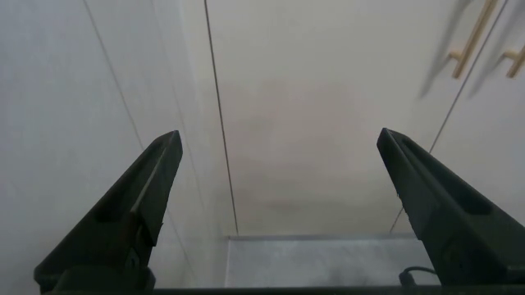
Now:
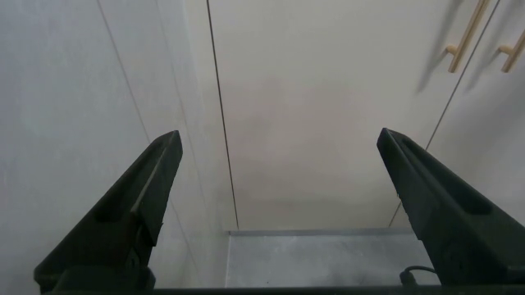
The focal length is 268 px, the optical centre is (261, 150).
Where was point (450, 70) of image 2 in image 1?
[454, 75]
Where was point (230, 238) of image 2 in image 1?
[230, 243]
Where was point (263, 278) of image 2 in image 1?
[263, 282]
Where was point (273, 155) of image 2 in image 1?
[273, 159]
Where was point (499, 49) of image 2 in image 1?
[504, 54]
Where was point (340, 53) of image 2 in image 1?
[342, 58]
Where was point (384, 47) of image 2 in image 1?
[386, 51]
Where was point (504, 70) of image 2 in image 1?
[509, 75]
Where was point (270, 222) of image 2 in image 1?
[270, 226]
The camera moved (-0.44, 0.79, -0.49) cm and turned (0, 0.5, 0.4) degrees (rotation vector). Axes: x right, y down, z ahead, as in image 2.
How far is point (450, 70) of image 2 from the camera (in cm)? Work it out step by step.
Same point in image 1: (454, 75)
Lens distortion: small
Without the rotation = (454, 75) rotated by (0, -0.5, -0.4) degrees = (450, 74)
Parallax in y = 74 - 70 = 4 px, too small to triangulate
Depth by eye ~ 40.2 cm
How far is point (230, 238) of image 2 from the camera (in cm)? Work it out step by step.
Same point in image 1: (230, 243)
Lens distortion: small
Without the rotation = (230, 243) rotated by (0, -0.5, -0.4) degrees = (228, 243)
Parallax in y = 243 - 238 = 5 px, too small to triangulate
Depth by eye ~ 78.6 cm
